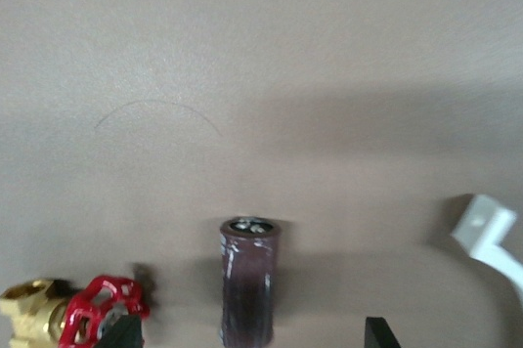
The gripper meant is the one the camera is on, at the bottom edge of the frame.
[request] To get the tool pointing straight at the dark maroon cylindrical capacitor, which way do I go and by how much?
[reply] Move 3 mm left and 18 mm up.
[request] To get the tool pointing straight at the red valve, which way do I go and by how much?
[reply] Shift it 82 mm left and 9 mm up.
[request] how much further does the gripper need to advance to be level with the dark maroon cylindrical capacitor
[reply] 18 mm along the approach axis.
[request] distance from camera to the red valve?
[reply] Close to 168 mm.
